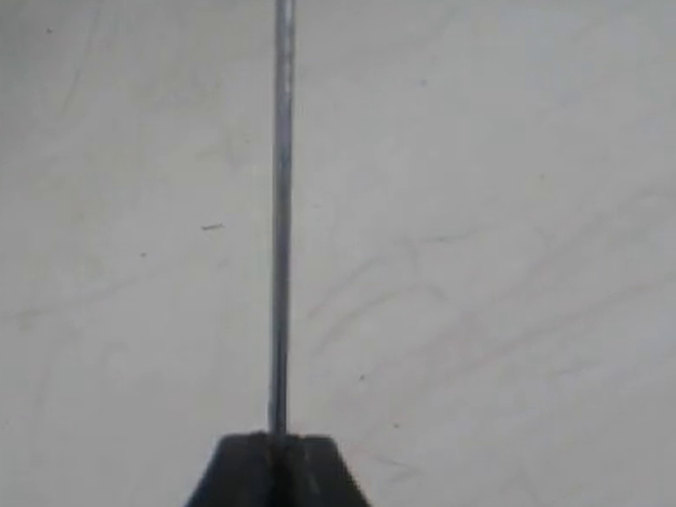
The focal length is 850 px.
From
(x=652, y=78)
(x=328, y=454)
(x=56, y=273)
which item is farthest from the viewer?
(x=56, y=273)

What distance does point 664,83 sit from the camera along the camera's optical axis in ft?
0.53

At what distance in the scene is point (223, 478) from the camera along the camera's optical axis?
98 mm

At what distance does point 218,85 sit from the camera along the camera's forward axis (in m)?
0.17

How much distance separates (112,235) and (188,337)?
0.091ft

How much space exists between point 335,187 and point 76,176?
57mm

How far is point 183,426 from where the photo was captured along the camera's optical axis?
184mm

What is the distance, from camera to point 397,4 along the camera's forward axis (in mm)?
167

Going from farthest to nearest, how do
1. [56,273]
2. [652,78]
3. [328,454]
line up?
[56,273] > [652,78] > [328,454]

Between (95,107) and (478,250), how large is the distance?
0.282 feet

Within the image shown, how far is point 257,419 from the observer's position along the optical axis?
0.594 ft

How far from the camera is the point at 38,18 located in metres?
0.18

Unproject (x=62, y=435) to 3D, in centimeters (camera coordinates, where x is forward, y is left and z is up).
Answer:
(18.9, 6.3, -4.2)

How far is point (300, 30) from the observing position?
17.1cm

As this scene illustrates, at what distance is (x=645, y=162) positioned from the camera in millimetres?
162

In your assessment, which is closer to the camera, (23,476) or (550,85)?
(550,85)

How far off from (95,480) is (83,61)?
93 millimetres

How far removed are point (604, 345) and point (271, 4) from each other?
3.67 inches

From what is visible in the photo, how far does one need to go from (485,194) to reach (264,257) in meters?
0.05

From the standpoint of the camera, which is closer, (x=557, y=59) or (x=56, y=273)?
(x=557, y=59)

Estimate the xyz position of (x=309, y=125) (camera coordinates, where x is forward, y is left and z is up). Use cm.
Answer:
(17.2, 0.6, 2.6)

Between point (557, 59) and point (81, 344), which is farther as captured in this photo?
point (81, 344)

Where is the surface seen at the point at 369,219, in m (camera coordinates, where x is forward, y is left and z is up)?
(0.172, -0.006, 0.007)
